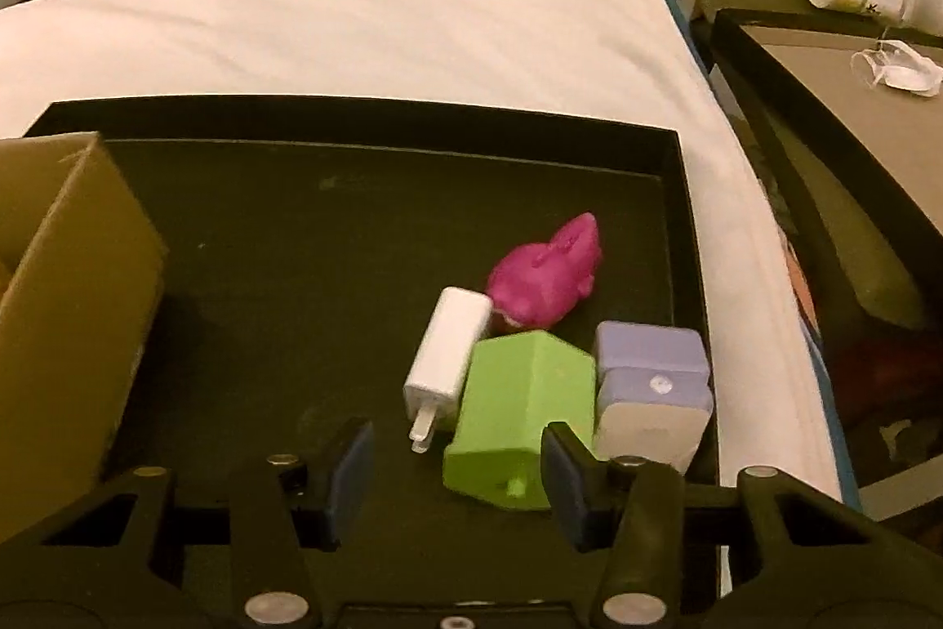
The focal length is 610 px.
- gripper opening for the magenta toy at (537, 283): 32 mm.
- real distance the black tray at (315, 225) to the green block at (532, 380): 164 mm.
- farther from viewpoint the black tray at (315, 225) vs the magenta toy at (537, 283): The black tray.
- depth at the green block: 206 mm.
